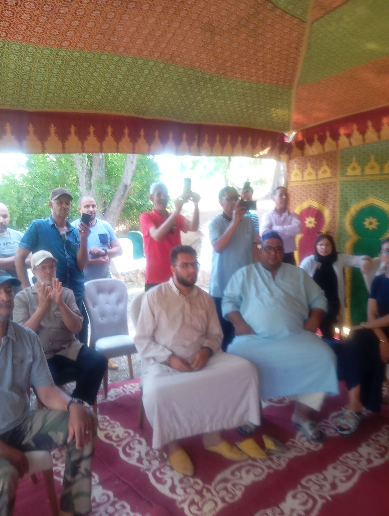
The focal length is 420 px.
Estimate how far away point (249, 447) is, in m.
2.67
